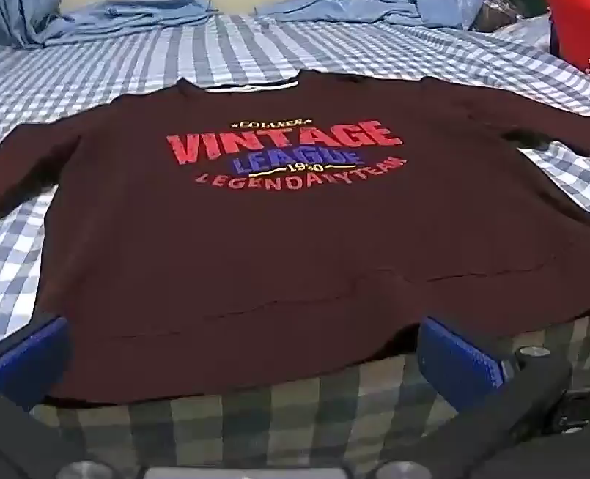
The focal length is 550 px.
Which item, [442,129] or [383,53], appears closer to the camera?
[442,129]

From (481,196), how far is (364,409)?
0.856ft

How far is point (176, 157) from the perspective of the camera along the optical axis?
2.024 feet

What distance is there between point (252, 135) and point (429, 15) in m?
0.981

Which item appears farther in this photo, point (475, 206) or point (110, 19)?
point (110, 19)

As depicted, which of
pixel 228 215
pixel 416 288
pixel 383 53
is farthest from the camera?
pixel 383 53

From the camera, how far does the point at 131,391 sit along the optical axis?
1.053 ft

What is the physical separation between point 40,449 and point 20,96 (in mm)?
1016

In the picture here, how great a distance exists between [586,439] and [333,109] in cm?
74.2

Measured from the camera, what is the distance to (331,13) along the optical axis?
4.919 ft

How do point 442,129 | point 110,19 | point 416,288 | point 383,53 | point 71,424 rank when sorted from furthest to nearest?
point 110,19 > point 383,53 > point 442,129 > point 416,288 > point 71,424

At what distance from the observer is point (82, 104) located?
0.844 metres

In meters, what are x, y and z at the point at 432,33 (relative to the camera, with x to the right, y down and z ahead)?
(0.342, -0.492, 1.228)

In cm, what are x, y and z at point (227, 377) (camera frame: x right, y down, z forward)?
(-4.1, 8.8, 33.5)

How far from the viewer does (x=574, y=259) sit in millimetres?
413

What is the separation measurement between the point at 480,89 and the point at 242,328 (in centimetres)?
61.4

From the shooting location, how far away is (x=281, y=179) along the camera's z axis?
57.0 centimetres

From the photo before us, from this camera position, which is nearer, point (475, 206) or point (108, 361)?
point (108, 361)

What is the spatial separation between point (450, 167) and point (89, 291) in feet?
1.311

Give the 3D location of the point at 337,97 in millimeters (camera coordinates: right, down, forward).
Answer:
(67, -215, 813)

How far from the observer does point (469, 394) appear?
10.8cm

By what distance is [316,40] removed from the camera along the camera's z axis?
4.011 feet

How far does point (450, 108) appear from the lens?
2.393 feet
